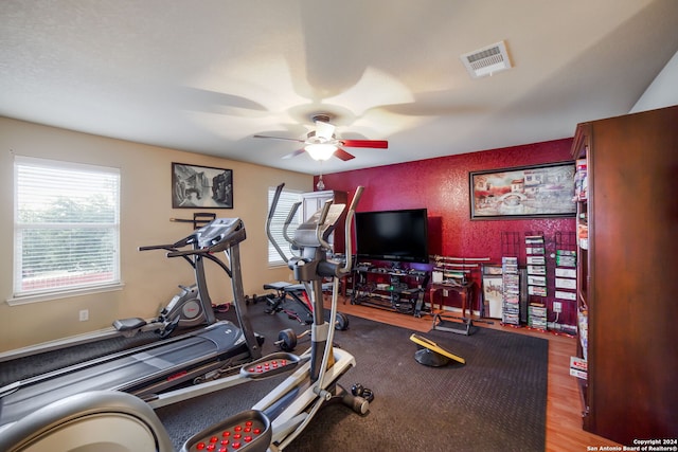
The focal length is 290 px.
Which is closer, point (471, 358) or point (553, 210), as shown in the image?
point (471, 358)

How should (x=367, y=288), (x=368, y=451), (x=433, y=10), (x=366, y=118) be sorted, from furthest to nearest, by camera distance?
1. (x=367, y=288)
2. (x=366, y=118)
3. (x=368, y=451)
4. (x=433, y=10)

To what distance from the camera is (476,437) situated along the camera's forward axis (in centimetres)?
181

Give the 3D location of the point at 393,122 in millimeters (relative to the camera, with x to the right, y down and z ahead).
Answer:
(574, -1091, 3008)

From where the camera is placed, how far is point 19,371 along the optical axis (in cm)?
261

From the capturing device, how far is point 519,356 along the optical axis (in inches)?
115

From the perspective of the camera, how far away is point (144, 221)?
3.83m

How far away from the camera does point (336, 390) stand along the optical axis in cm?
216

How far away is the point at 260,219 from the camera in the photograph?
5.18 meters

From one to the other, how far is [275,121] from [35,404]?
2.89 metres

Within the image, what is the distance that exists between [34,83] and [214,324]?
8.70 feet

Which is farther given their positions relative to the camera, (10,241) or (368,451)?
(10,241)

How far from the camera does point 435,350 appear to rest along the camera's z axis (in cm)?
272

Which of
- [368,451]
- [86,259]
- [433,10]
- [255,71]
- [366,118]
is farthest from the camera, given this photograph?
[86,259]

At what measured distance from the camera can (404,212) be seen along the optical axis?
4.54 m

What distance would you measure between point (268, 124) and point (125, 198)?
2200mm

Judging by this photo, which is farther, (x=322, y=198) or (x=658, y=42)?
(x=322, y=198)

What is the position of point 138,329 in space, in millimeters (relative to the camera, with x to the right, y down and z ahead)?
(-2243, 1160, 3197)

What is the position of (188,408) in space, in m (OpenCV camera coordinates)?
(-1.14, 1.38, 2.16)

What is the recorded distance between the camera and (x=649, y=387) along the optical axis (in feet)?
5.24

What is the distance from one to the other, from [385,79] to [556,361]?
3086 millimetres

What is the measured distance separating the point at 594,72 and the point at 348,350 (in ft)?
10.3

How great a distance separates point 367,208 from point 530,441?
4084 mm
